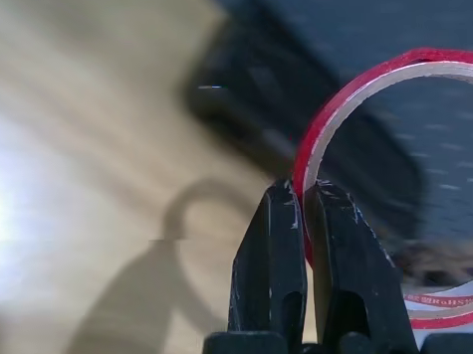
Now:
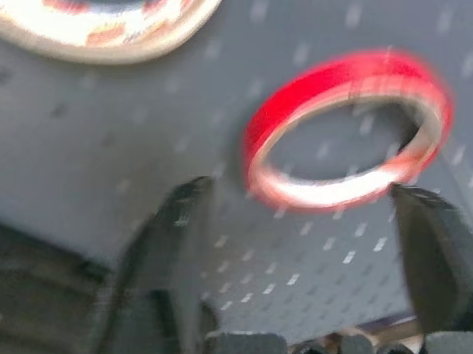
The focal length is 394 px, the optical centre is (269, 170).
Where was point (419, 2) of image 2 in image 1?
out of view
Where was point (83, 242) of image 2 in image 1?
[334, 47]
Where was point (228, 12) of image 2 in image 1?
out of view
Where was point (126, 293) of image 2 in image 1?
on the gripper
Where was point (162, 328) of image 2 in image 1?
on the gripper
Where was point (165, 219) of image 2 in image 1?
on the gripper
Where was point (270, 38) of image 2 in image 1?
out of view
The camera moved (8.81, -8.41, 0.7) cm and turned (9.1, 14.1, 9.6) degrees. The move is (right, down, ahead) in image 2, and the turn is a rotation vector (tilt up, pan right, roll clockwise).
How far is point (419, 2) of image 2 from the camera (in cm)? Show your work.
Match in image 1: out of view, so can't triangulate
Depth ≈ 15.2 cm
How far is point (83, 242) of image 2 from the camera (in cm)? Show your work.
Match in image 1: (334, 47)
Lens distortion: small
With the camera's turn undone = (334, 47) rotated by (-9.1, -14.1, -9.6) degrees = (221, 113)
Shift in x = 221 − 83 = 138 px
Pixels from centre = 221 − 269 = -48 px
Depth = (focal length × move right − pixels from centre × move ahead) / shift = (394 × 8.81 − (-48) × 0.7) / 138 = (3471.14 − (-33.6)) / 138 = 3504.74 / 138 = 25.4 cm
